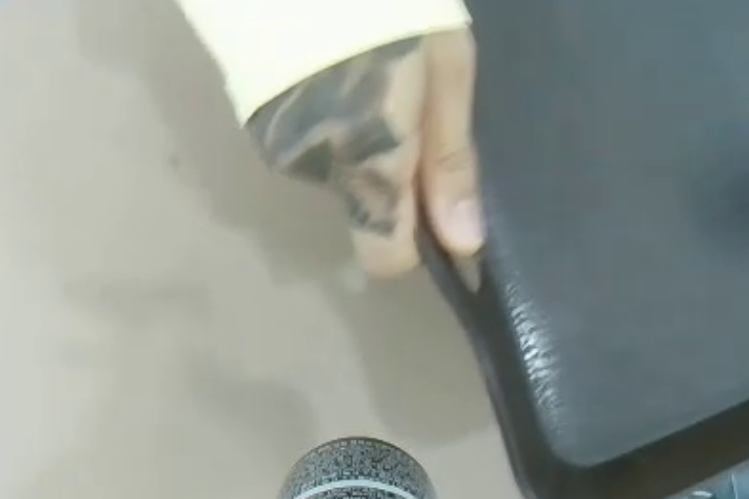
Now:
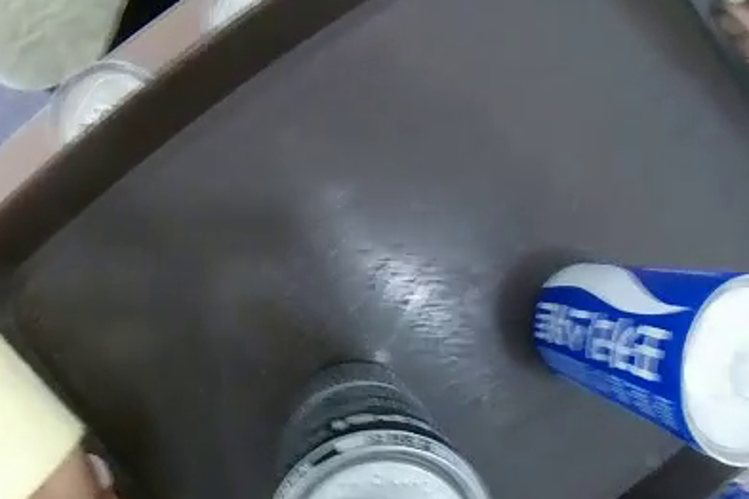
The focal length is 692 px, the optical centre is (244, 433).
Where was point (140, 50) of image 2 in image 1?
out of view
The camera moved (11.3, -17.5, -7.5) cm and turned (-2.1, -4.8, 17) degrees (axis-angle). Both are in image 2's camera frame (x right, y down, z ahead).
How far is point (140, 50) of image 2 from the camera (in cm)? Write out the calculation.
In image 1: out of view, so can't triangulate
Depth by eye ≈ 40.2 cm
